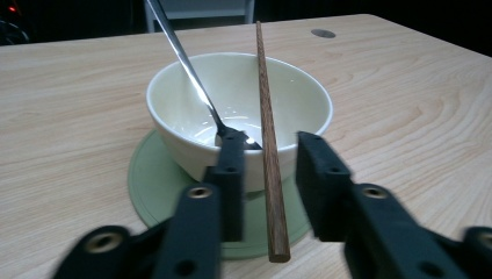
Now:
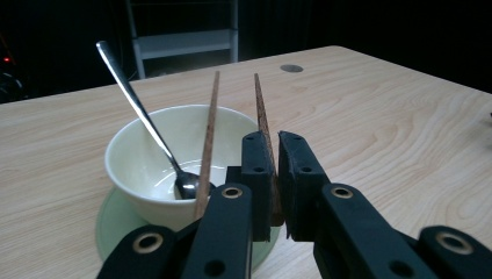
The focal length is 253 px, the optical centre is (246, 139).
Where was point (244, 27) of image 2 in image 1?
out of view
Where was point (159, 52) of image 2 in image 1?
[171, 14]
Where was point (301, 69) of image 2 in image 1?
[333, 35]
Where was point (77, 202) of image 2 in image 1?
[104, 152]
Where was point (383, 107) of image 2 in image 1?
[425, 80]
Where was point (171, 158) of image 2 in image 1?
[211, 108]
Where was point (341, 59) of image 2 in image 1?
[376, 28]
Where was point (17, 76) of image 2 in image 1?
[23, 27]
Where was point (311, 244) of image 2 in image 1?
hidden
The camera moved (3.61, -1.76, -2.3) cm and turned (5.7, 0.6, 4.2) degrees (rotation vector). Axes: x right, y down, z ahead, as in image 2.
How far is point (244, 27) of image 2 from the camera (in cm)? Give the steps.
Match in image 1: out of view, so can't triangulate
Estimated depth ≈ 197.6 cm
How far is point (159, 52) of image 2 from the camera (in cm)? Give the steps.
Match in image 1: (171, 14)
Lens distortion: small
Without the rotation = (171, 14) rotated by (-5.7, -0.6, -4.2) degrees = (164, 49)
Disparity in x = 164 - 159 = 5 px, too small to triangulate
Estimated depth ≈ 166.6 cm
